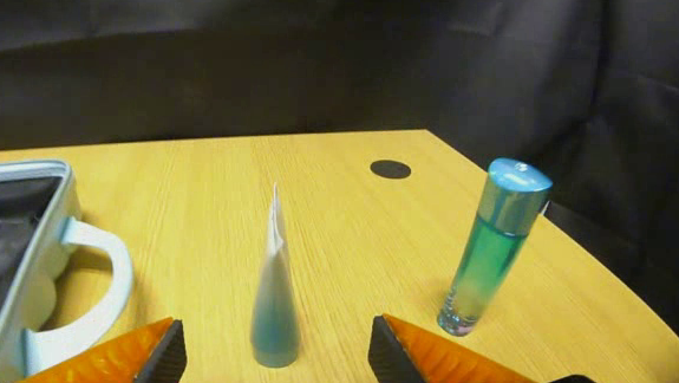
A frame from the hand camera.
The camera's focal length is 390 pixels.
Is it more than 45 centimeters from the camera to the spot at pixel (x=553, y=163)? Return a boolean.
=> true
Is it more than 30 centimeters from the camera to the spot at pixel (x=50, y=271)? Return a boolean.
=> false
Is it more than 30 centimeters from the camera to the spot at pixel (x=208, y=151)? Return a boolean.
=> true
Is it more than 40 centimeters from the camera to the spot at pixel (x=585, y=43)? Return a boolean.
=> true
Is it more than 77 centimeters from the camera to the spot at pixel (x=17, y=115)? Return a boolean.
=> false
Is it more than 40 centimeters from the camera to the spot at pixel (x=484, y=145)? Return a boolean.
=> true
